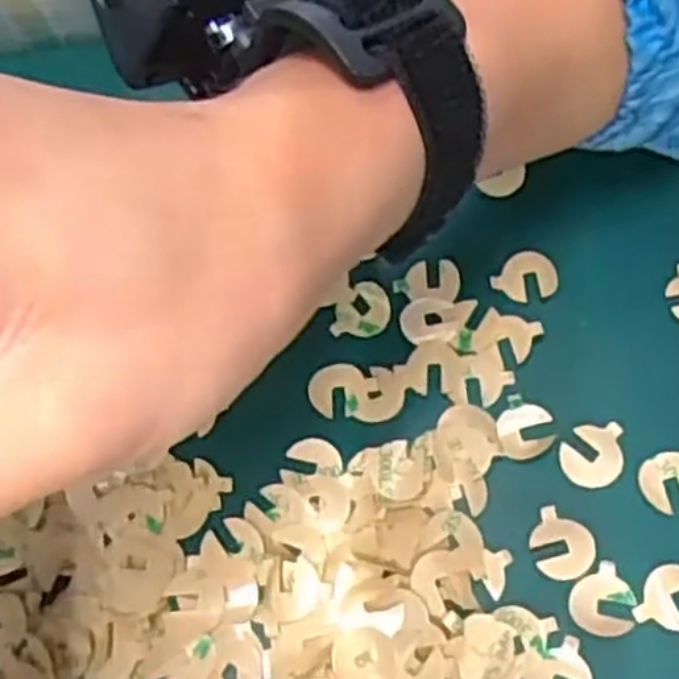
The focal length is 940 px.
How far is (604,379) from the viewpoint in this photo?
0.272m

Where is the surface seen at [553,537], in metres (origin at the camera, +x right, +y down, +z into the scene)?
(0.060, 0.055, 0.256)

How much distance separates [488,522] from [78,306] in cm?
14.4

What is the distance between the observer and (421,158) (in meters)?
0.206

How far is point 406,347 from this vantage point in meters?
0.284

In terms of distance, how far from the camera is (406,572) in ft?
0.825

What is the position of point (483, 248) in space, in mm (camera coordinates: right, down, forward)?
(45, -28, 292)

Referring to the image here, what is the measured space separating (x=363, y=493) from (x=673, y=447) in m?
0.089

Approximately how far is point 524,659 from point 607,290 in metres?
0.113

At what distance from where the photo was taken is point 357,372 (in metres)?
0.281

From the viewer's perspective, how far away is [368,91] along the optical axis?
20.0 cm

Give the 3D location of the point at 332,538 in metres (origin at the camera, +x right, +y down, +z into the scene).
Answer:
(-0.001, 0.056, 0.262)

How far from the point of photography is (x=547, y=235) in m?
0.293

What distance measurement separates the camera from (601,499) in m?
0.259

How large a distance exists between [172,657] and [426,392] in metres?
0.103

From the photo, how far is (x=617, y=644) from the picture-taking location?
0.242 metres
